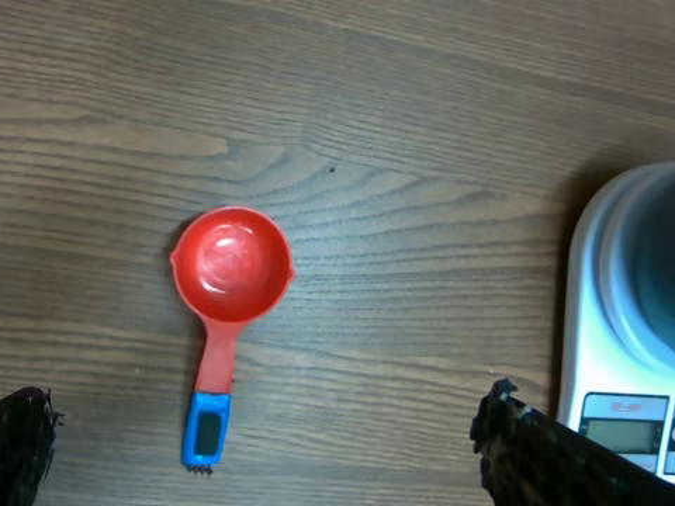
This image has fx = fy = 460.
**If I add a logo on one half, which half keeps it off the part of the white scale @ x=640, y=401, left or right?**
left

**To put the blue handle at the image centre by turning the camera, should the camera turn right or left?**
left

